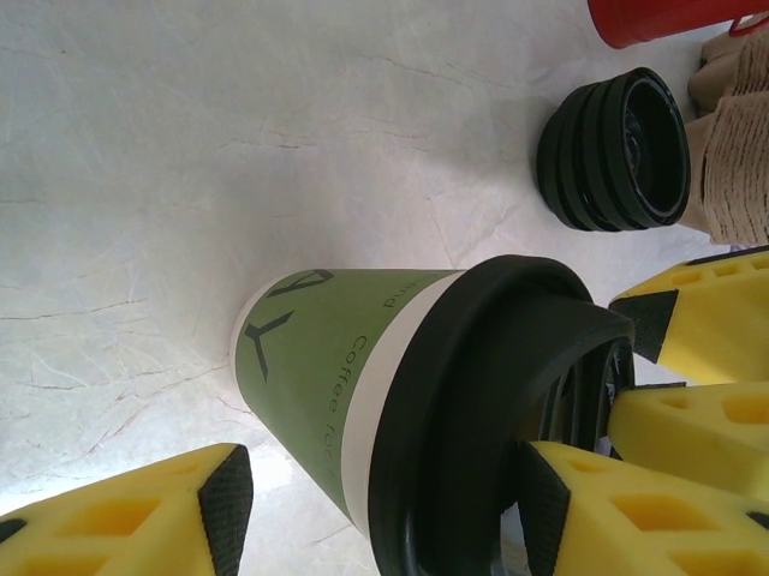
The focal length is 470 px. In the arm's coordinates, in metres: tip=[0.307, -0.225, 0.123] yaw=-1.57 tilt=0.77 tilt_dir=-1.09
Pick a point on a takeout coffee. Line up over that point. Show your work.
Takeout coffee: pixel (326, 361)
Going straight down, the gripper lands at: (381, 467)
Offset right in the image ≈ 0.008 m (measured in the arm's xy plane; from this camera angle, the point appears left of the landing spot)
Offset up in the image ≈ 0.014 m
Image right, in the arm's axes = (cos(yaw), sin(yaw)) = (cos(-1.57), sin(-1.57)) = (0.001, -1.000)
Image up, in the arm's axes = (-sin(yaw), cos(yaw)) = (1.000, 0.001)
Move = offset right * image right + offset up * image up = 0.008 * (0.001, -1.000) + 0.014 * (1.000, 0.001) = (0.014, -0.008) m
Goal = tip + move = (0.307, -0.225) + (0.014, -0.008) = (0.321, -0.233) m
Distance to move = sqrt(0.014^2 + (-0.008)^2) = 0.016 m
Lined up to begin with (within 0.02 m)? 0.016 < 0.02, so yes
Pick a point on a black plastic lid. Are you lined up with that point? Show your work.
Black plastic lid: pixel (481, 397)
Going straight down, the gripper lands at: (381, 467)
Offset right in the image ≈ 0.012 m
Offset up in the image ≈ 0.016 m
Image right, in the arm's axes = (cos(yaw), sin(yaw)) = (cos(-1.57), sin(-1.57)) = (0.001, -1.000)
Image up, in the arm's axes = (-sin(yaw), cos(yaw)) = (1.000, 0.001)
Move = offset right * image right + offset up * image up = 0.012 * (0.001, -1.000) + 0.016 * (1.000, 0.001) = (0.016, -0.012) m
Goal = tip + move = (0.307, -0.225) + (0.016, -0.012) = (0.323, -0.237) m
Distance to move = sqrt(0.016^2 + (-0.012)^2) = 0.02000 m
Lined up (within 0.02 m)? 0.02000 >= 0.02, so no
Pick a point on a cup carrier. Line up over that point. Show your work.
Cup carrier: pixel (733, 157)
Going straight down, the gripper lands at: (381, 467)
Offset right in the image ≈ 0.362 m
Offset up in the image ≈ 0.096 m
Image right, in the arm's axes = (cos(yaw), sin(yaw)) = (cos(-1.57), sin(-1.57)) = (0.001, -1.000)
Image up, in the arm's axes = (-sin(yaw), cos(yaw)) = (1.000, 0.001)
Move = offset right * image right + offset up * image up = 0.362 * (0.001, -1.000) + 0.096 * (1.000, 0.001) = (0.096, -0.362) m
Goal = tip + move = (0.307, -0.225) + (0.096, -0.362) = (0.403, -0.587) m
Distance to move = sqrt(0.096^2 + (-0.362)^2) = 0.375 m
Lined up to begin with (within 0.02 m)? 0.375 >= 0.02, so no
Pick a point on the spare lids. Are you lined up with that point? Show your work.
Spare lids: pixel (613, 149)
Going straight down, the gripper lands at: (381, 467)
Offset right in the image ≈ 0.200 m
Offset up in the image ≈ 0.087 m
Image right, in the arm's axes = (cos(yaw), sin(yaw)) = (cos(-1.57), sin(-1.57)) = (0.001, -1.000)
Image up, in the arm's axes = (-sin(yaw), cos(yaw)) = (1.000, 0.001)
Move = offset right * image right + offset up * image up = 0.200 * (0.001, -1.000) + 0.087 * (1.000, 0.001) = (0.087, -0.200) m
Goal = tip + move = (0.307, -0.225) + (0.087, -0.200) = (0.394, -0.425) m
Distance to move = sqrt(0.087^2 + (-0.200)^2) = 0.218 m
Lined up (within 0.02 m)? 0.218 >= 0.02, so no
